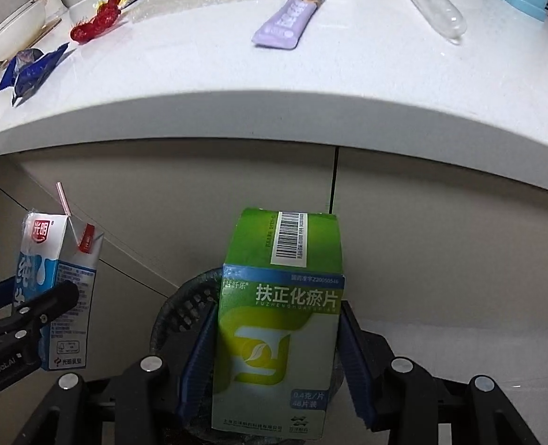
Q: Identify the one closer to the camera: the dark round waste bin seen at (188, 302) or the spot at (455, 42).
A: the spot at (455, 42)
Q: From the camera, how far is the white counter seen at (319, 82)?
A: ~13.2 cm
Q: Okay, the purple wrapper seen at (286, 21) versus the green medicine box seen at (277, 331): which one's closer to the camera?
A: the green medicine box
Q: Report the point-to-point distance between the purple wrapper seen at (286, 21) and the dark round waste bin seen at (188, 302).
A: ~41.1 cm
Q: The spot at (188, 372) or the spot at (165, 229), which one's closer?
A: the spot at (188, 372)
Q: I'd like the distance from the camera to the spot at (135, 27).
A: ~21.7 cm
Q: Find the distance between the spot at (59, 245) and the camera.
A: ~15.0 cm
